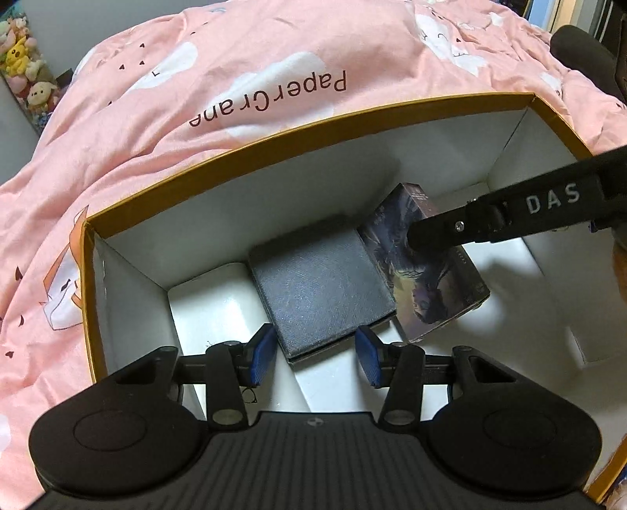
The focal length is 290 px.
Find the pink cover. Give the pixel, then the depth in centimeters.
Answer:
[274, 59], 25.9 centimeters

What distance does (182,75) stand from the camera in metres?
0.282

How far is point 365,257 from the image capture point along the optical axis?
0.183 m

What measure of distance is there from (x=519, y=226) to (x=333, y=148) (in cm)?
9.2

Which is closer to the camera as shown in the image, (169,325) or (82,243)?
(82,243)

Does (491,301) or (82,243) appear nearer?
(82,243)

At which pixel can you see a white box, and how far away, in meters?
(211, 290), 0.177 meters

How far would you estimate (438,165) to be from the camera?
0.186 metres

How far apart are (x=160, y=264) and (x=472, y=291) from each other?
0.557ft

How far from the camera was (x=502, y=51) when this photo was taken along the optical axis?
0.405 m

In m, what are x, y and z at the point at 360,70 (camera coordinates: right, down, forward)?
(0.051, -0.214, 0.274)

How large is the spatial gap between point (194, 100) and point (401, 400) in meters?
0.326

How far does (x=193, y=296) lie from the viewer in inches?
6.84

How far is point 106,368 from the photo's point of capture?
0.081m

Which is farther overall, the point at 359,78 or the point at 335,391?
the point at 359,78

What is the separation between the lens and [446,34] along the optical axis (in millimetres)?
371

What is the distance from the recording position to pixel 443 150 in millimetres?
172

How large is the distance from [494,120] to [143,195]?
219 millimetres

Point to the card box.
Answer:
(431,282)

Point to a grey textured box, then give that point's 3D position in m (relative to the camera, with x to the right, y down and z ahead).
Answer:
(321, 282), at (0.004, 0.012, 0.176)

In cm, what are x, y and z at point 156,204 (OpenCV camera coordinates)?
(-6.9, -2.5, 11.3)
